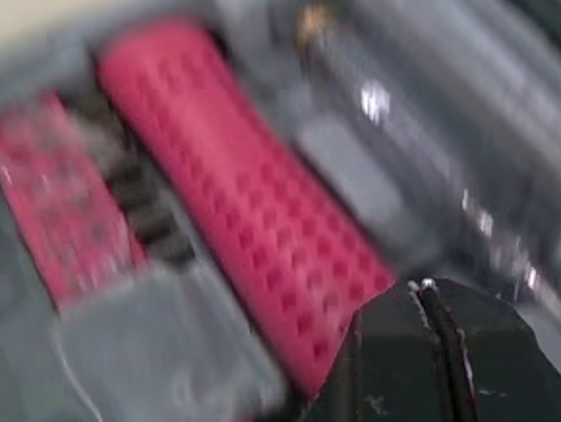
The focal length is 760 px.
The camera sees pixel (312, 53) at a depth of 6.1 inches.
Of pixel (4, 306) and pixel (314, 370), nearest the camera position is pixel (314, 370).
The camera is separated from pixel (385, 155) by 5.5 inches.
